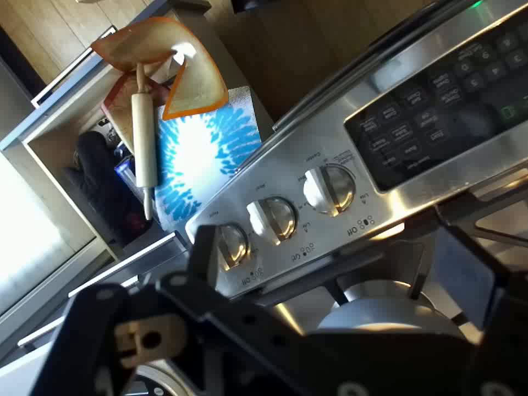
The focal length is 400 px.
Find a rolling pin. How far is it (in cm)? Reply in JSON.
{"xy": [145, 139], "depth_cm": 119.0}
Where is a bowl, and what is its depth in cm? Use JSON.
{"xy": [389, 318], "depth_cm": 36.8}
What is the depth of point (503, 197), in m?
0.375
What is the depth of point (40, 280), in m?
1.268
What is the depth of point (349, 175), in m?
0.423
